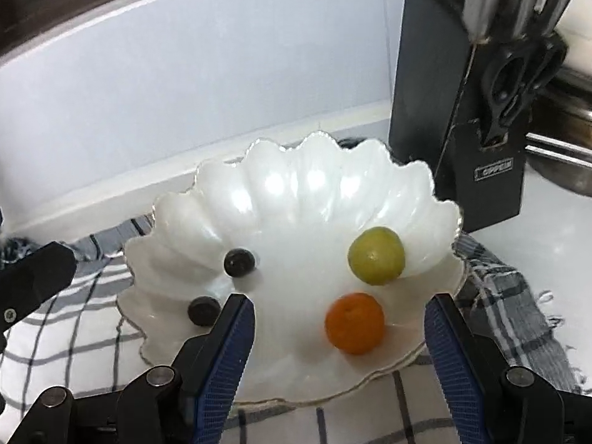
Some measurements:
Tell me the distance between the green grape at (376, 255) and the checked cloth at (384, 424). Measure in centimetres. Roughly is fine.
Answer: 13 centimetres
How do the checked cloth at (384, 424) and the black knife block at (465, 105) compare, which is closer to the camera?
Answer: the checked cloth
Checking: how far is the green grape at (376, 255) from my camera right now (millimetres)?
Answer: 299 millimetres
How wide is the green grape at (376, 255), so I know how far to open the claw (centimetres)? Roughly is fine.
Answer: 5 centimetres
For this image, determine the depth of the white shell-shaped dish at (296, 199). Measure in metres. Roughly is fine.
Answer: 0.40 metres
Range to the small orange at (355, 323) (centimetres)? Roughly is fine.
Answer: 26 centimetres
